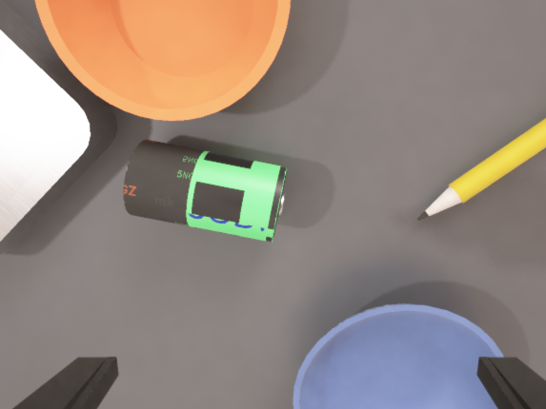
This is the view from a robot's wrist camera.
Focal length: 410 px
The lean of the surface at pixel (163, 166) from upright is 52°.
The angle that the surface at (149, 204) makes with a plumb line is 68°.
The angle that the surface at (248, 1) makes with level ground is 2°.
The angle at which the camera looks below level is 73°.
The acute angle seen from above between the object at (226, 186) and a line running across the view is 10°.
